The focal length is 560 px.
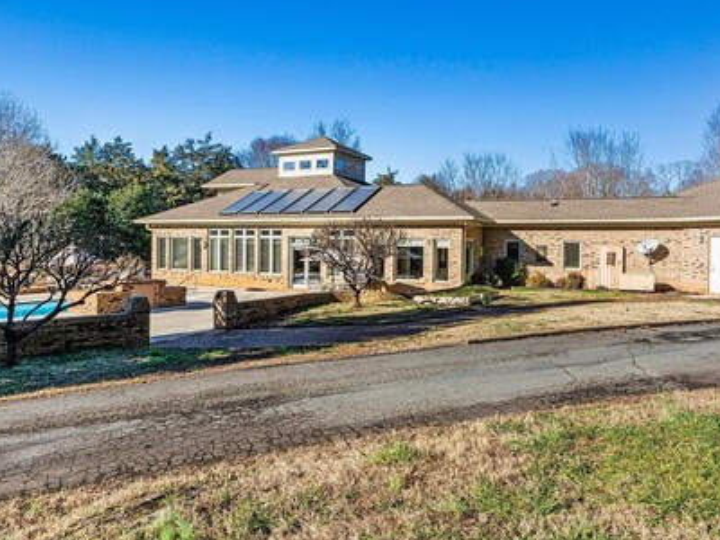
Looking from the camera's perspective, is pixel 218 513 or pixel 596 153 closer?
pixel 218 513

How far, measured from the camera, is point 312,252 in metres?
19.8

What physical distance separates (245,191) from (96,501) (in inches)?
1043

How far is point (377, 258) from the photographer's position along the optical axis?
18187mm

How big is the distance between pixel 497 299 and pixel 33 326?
1307cm

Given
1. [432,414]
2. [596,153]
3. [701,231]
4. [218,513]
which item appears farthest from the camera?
[596,153]

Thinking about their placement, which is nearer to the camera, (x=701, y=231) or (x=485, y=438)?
(x=485, y=438)

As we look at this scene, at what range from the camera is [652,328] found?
12.1m

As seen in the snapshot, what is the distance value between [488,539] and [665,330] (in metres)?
10.3

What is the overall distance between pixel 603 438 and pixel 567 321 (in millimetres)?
8274

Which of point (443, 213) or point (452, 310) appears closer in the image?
point (452, 310)

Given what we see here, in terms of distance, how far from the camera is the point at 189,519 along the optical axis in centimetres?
383

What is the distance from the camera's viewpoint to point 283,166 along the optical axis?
103 feet

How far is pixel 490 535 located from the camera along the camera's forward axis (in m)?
3.48

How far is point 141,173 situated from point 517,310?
3413cm

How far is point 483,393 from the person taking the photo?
7132 millimetres

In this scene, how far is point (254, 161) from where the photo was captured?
68.0 m

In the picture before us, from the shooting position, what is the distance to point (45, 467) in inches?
199

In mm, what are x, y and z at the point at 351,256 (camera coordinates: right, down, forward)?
(-238, -467, 18661)

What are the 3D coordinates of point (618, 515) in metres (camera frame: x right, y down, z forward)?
(1.70, 1.61, 3.64)

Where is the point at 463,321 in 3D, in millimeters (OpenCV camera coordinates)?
(2561, 1249, 13652)

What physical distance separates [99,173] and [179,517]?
42.7 m

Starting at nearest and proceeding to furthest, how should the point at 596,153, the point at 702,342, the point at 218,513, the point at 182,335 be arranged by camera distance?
the point at 218,513
the point at 702,342
the point at 182,335
the point at 596,153
